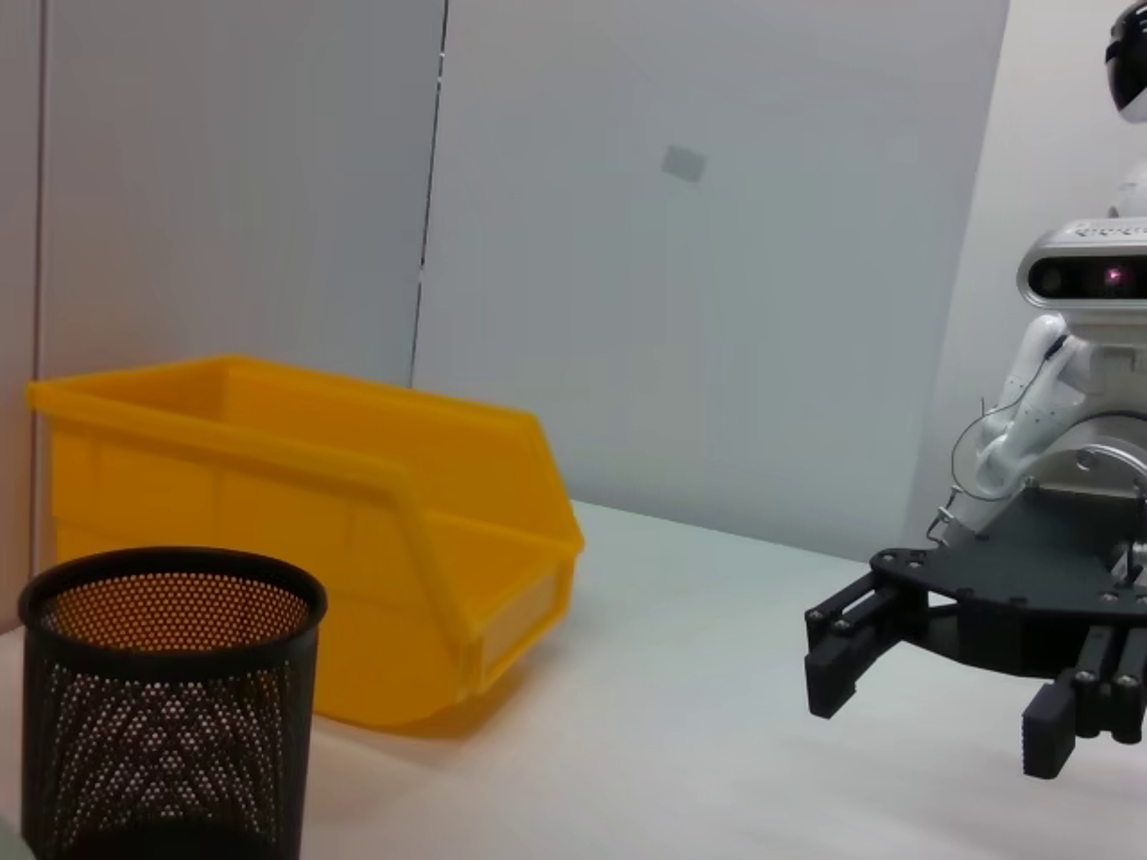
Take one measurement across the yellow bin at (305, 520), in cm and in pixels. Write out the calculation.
Actual span ≈ 24.0 cm
Edge pixels: (47, 490), (569, 595)
Apparent span = √((569 − 47)² + (595 − 490)²) = 532 px
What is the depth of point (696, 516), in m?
0.84
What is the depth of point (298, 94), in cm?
65.3
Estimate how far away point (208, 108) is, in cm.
57.8
